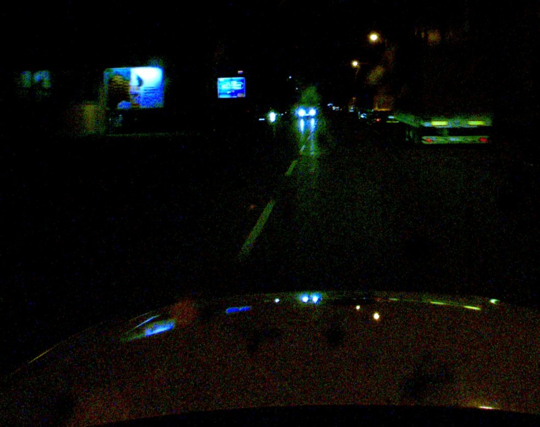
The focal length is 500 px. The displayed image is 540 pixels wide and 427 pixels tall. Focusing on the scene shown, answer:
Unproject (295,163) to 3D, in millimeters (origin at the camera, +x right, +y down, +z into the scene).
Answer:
(636, -1228, 12990)

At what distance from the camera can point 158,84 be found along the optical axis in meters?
31.6

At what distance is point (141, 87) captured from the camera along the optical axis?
1251 inches

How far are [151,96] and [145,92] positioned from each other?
0.45m

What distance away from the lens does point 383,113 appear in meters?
34.5

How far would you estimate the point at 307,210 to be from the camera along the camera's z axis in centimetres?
730

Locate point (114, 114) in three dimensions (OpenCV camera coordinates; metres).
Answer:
(-10.89, -6.78, 35.52)

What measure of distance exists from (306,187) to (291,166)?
3370 millimetres

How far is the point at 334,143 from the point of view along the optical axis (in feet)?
65.0

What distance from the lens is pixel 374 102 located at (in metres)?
31.3

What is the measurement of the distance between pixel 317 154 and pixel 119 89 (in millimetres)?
20834

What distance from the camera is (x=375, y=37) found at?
5625cm

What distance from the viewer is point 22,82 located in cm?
2531

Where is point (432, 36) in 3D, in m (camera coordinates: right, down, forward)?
(14.36, -15.18, 41.34)

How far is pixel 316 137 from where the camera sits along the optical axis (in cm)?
2414
